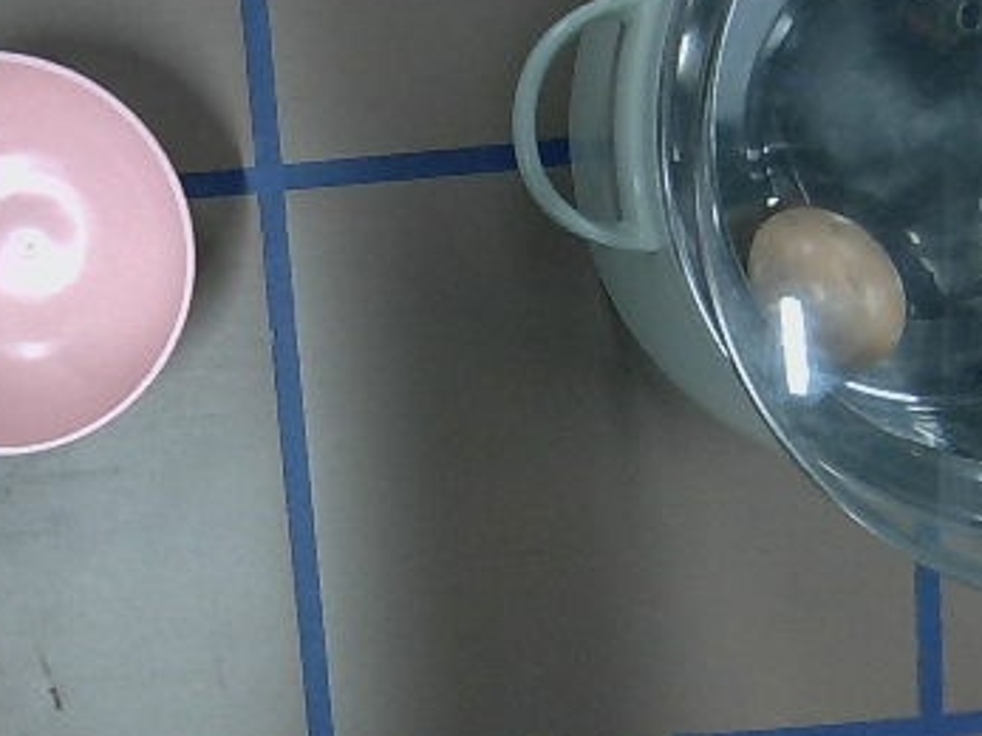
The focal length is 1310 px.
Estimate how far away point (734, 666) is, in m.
0.513
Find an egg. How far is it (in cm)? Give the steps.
Position in the image: (822, 273)
Opposite edges: (766, 220), (892, 346)
Apparent size = sqrt((892 - 766)^2 + (346 - 220)^2) = 178 px
Actual size: about 5.6 cm
Distance = focal length * actual size / apparent size = 1310 * 5.6 / 178 = 41.2 cm
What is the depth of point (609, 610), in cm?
51.0
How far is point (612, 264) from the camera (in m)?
0.436
